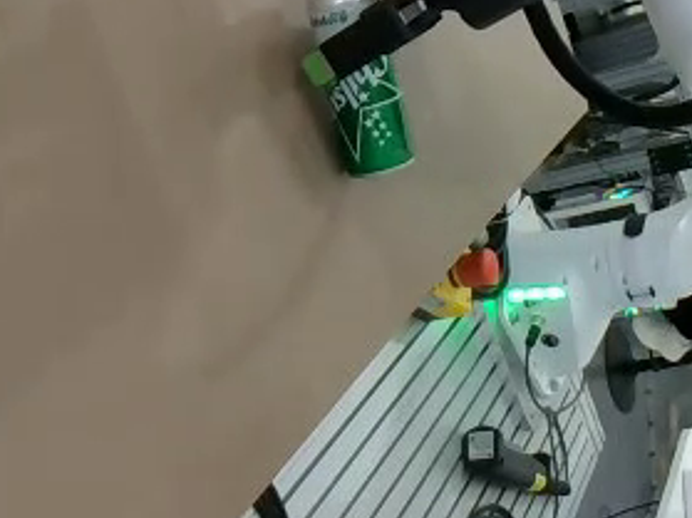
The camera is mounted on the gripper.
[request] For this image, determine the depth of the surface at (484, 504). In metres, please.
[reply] approx. 1.013 m
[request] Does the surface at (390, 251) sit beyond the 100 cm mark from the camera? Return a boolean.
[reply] false
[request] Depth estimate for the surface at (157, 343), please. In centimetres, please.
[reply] approx. 50.1 cm
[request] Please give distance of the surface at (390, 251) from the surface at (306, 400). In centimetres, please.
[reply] approx. 18.4 cm
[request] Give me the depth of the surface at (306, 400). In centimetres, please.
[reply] approx. 61.7 cm
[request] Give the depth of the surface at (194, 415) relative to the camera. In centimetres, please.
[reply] approx. 51.6 cm
